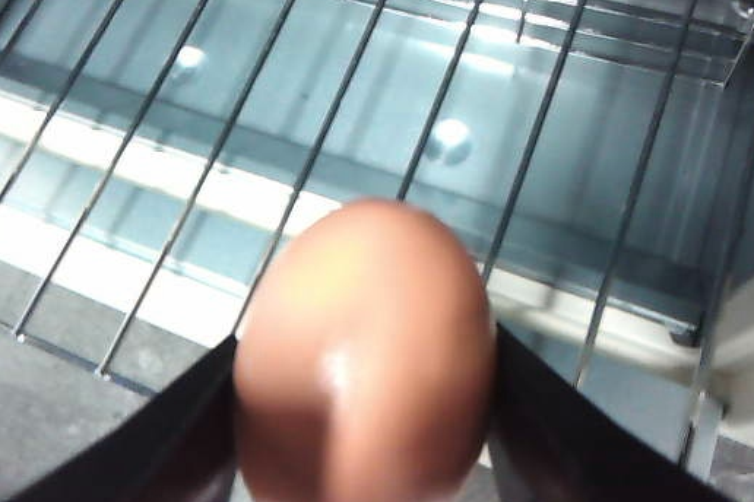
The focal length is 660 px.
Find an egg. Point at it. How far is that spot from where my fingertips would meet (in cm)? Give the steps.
Where the fingertips would meet: pixel (366, 349), depth ≈ 12.3 cm
Egg: pixel (367, 350), depth ≈ 9.4 cm
Ahead = object depth - fingertip depth = 9.4 - 12.3 = -2.9 cm
Right of the fingertips ≈ 0.0 cm
Down from the fingertips ≈ -0.7 cm
Distance = √(ahead² + right² + down²) = √((-2.9)² + 0.0² + (-0.7)²) = 3.0 cm
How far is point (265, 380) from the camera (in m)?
0.10
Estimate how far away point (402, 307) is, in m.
0.10
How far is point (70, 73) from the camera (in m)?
0.24
